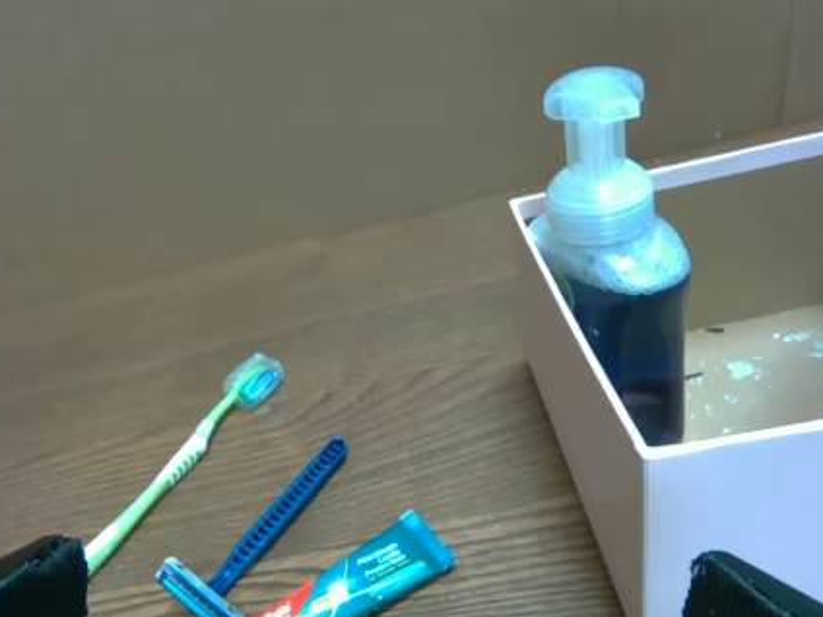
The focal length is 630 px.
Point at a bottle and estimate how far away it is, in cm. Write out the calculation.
Pixel: (612, 249)
Edges: (553, 276), (682, 241)
Apparent span = √((682 − 553)² + (276 − 241)²) = 134 px
Physical span ≈ 5.2 cm
Depth = focal length × physical span ÷ apparent span = 630 × 5.2 ÷ 134 = 24.4 cm
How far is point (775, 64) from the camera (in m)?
0.546
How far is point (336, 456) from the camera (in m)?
0.334
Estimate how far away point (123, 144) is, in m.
0.537
